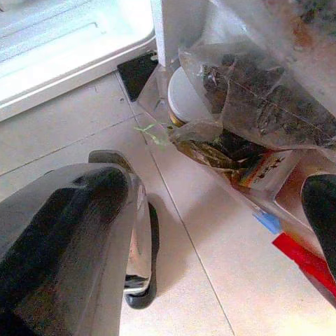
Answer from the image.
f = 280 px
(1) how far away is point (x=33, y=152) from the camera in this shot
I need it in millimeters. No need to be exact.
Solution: 579 mm
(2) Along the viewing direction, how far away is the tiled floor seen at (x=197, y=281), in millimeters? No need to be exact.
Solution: 572 mm
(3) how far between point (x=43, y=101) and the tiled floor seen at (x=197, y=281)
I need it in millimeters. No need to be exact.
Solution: 463 mm
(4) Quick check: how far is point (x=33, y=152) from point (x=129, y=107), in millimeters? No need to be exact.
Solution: 206 mm
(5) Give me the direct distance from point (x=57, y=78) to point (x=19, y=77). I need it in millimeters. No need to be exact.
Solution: 62 mm
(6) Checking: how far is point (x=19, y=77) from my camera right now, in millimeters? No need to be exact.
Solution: 529 mm
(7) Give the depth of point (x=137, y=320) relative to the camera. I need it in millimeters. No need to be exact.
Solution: 571 mm
